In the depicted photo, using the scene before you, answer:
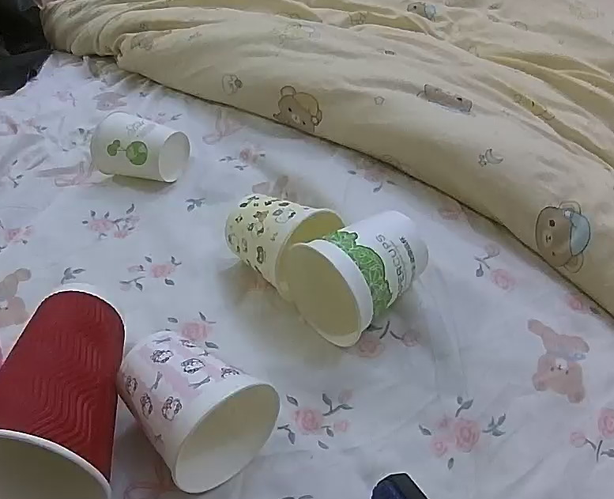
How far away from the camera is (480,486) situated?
9.54 inches

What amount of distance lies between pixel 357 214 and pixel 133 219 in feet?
0.653

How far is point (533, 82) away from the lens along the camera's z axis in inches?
20.69

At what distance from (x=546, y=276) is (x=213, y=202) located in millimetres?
297

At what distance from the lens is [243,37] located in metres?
0.551

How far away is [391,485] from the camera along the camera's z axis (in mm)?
101

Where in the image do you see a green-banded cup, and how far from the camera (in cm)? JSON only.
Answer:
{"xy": [348, 282], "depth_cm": 28.4}

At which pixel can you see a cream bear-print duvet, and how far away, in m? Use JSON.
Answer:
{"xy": [467, 77], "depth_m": 0.502}

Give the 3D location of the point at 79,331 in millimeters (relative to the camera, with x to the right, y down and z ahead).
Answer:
(-126, 44, 247)

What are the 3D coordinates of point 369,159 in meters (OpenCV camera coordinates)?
(0.064, -0.089, 0.475)

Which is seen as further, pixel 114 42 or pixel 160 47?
pixel 114 42

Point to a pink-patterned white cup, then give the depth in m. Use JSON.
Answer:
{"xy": [194, 405], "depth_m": 0.212}

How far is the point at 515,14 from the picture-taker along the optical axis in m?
0.689

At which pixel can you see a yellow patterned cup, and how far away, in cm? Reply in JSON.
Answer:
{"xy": [265, 231], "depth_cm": 33.1}

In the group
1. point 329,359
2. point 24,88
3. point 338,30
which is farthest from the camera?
point 24,88

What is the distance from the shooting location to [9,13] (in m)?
0.892

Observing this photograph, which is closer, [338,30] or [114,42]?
[338,30]

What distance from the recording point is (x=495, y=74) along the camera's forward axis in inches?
20.48

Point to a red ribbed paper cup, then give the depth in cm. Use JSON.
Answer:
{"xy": [52, 401], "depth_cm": 19.9}

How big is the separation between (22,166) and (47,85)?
0.902 feet

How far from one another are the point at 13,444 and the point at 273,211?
22.6 cm

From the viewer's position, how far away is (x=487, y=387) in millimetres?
291
